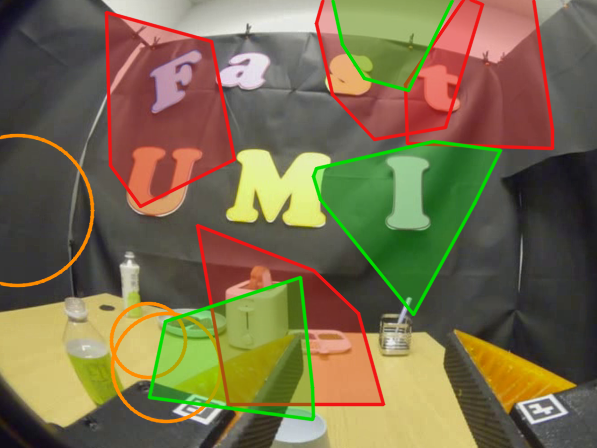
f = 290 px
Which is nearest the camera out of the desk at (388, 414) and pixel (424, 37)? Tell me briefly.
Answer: The desk at (388, 414) is nearer.
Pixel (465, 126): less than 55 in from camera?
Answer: yes
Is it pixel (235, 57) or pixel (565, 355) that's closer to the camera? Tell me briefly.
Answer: Pixel (565, 355) is in front.
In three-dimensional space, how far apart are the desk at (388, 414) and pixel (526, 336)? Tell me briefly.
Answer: My estimate is 29.1 in.
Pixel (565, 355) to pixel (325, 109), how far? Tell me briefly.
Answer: About 51.0 in, straight-line.
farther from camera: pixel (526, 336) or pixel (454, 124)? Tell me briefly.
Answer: Pixel (454, 124) is farther.
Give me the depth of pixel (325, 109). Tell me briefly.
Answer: Pixel (325, 109) sits about 40.5 in away.
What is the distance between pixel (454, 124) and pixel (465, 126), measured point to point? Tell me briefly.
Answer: Straight line: 1.8 in.
